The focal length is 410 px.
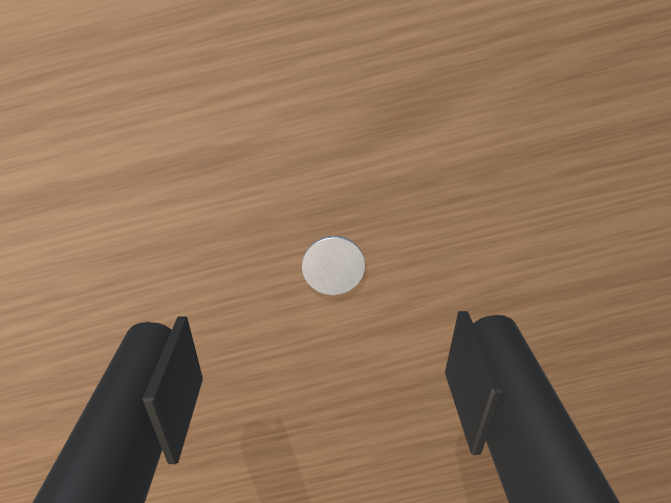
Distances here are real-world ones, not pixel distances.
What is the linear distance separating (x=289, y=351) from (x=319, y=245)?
42mm

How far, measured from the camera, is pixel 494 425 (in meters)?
0.082

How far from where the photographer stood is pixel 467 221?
0.128 metres

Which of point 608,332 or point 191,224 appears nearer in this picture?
point 191,224

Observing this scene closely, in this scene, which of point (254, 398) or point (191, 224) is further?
point (254, 398)

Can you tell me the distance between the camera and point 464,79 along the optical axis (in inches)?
4.39

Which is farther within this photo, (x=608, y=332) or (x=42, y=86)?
(x=608, y=332)

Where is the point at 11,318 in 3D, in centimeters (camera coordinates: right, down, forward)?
(-10.3, 2.1, 13.0)

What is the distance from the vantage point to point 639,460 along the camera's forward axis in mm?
176

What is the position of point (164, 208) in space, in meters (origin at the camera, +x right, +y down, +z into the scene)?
(-0.050, -0.013, 0.120)

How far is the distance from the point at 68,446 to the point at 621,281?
161 millimetres

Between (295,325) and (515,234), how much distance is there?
0.254 feet

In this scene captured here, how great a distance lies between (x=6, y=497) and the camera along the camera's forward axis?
0.160m

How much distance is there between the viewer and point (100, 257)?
0.124 metres

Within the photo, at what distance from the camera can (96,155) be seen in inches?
4.44

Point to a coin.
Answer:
[333, 265]

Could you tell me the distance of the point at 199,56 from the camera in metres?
0.105
